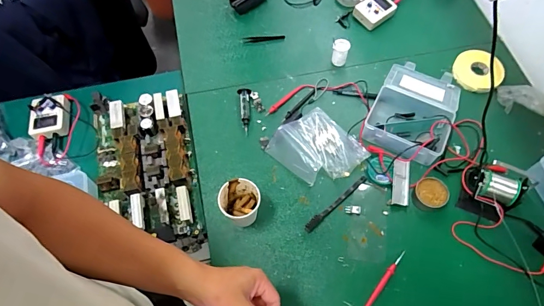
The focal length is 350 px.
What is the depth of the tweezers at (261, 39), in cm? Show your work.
Edge pixels: (242, 40), (285, 38)
True size parallel to the image plane ≈ 10.7 cm
Apparent size = √((285 − 242)² + (40 − 38)²) = 43 px
Depth = focal length × true size / apparent size = 350 × 10.7 / 43 = 87.1 cm
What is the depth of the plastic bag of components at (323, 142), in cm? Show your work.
Edge pixels: (283, 123), (347, 176)
True size parallel to the image plane ≈ 17.5 cm
Apparent size = √((347 − 283)² + (176 − 123)²) = 83 px
Depth = focal length × true size / apparent size = 350 × 17.5 / 83 = 73.8 cm
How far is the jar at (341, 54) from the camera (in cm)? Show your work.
Edge pixels: (344, 38), (335, 67)
True size parallel to the image plane ≈ 7.1 cm
Apparent size = √((344 − 335)² + (67 − 38)²) = 30 px
Depth = focal length × true size / apparent size = 350 × 7.1 / 30 = 82.8 cm
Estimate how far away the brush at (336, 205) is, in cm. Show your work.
Edge pixels: (305, 231), (364, 176)
True size parallel to the image plane ≈ 16.1 cm
Apparent size = √((364 − 305)² + (231 − 176)²) = 81 px
Depth = focal length × true size / apparent size = 350 × 16.1 / 81 = 69.6 cm
